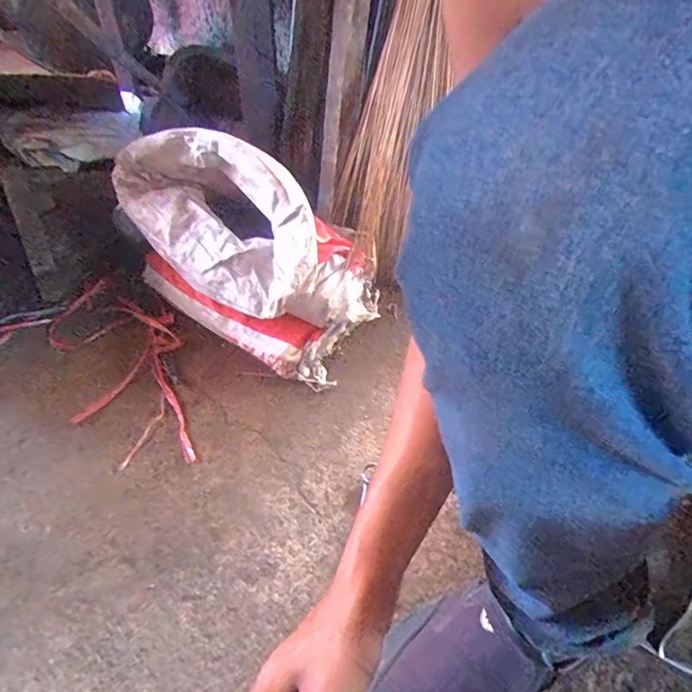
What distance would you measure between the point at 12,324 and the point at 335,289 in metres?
0.539

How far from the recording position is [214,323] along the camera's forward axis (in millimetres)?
712

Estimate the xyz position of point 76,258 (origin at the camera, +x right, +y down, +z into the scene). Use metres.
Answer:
(-0.437, -0.141, 0.756)

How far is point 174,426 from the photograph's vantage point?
0.634 m

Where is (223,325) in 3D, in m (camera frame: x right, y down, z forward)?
(-0.185, -0.031, 0.704)

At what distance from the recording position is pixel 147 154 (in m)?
0.663

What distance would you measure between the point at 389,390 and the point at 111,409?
0.395m

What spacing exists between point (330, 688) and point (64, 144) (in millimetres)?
923

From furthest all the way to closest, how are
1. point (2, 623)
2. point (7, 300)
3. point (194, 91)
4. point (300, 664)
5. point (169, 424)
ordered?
point (194, 91) > point (7, 300) > point (169, 424) > point (2, 623) > point (300, 664)

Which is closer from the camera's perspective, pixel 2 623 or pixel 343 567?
pixel 343 567

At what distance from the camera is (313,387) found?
68.5cm

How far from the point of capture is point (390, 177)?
806 millimetres

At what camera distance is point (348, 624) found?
284 mm

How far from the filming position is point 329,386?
685 mm

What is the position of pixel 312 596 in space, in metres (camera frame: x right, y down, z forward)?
(-0.036, 0.262, 0.490)

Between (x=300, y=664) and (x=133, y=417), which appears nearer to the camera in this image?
(x=300, y=664)

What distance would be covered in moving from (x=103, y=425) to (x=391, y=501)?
0.483 metres

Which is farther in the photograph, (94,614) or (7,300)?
(7,300)

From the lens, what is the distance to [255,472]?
1.940 feet

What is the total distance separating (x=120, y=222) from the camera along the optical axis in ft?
2.604

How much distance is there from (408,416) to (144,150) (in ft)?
1.841

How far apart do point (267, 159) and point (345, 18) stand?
0.326 metres

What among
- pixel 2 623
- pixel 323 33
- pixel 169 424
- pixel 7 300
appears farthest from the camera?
pixel 323 33
